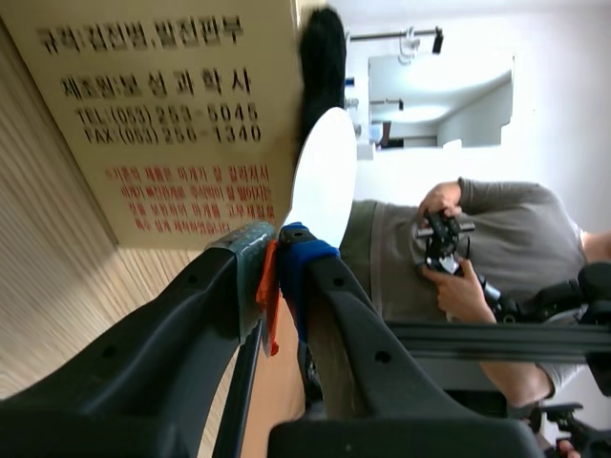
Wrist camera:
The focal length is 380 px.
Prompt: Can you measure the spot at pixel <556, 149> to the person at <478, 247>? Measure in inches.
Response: 73.1in

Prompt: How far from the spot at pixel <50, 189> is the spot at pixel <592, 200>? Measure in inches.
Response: 111.1in

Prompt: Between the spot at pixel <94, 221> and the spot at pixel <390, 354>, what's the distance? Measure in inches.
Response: 6.3in

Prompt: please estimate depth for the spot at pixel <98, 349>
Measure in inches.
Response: 2.4in

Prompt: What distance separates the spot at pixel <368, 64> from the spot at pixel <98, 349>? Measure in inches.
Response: 102.1in

